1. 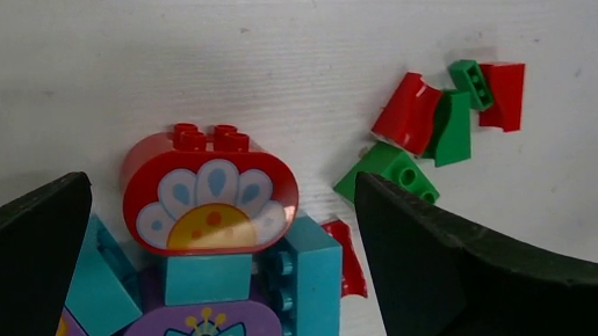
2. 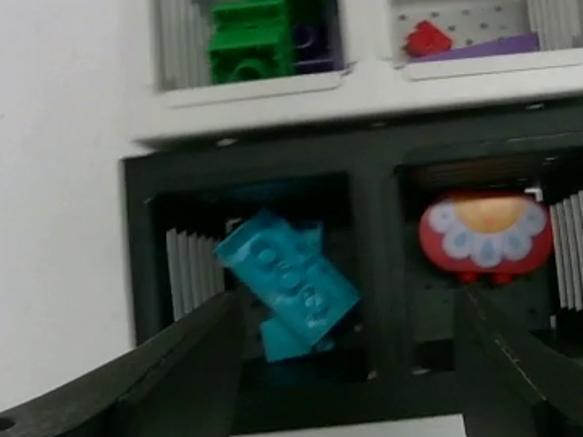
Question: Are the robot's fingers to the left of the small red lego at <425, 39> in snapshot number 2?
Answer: Yes

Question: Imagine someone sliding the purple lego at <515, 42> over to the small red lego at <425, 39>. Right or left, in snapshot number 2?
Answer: Left

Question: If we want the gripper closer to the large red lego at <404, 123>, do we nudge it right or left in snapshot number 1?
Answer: Right

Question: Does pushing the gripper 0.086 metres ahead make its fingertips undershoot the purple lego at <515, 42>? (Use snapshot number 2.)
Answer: Yes

